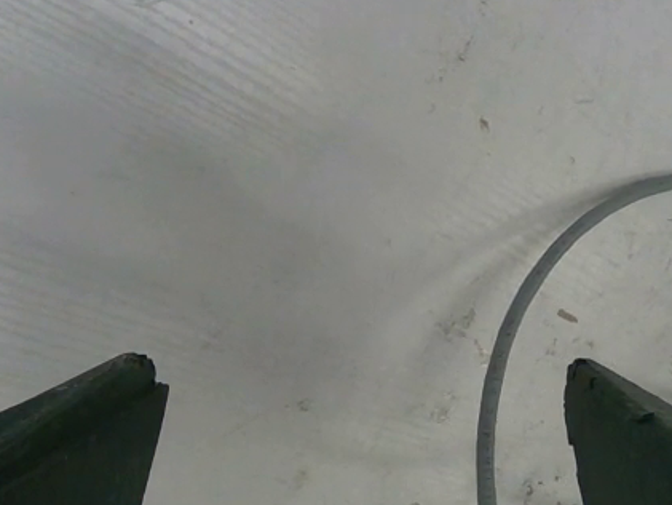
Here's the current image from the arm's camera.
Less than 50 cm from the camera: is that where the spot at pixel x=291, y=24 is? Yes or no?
Yes
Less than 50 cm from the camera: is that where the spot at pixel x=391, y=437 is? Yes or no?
Yes
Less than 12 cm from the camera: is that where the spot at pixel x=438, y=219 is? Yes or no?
No
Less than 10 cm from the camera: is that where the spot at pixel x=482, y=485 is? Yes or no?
No
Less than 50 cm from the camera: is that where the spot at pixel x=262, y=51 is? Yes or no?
Yes
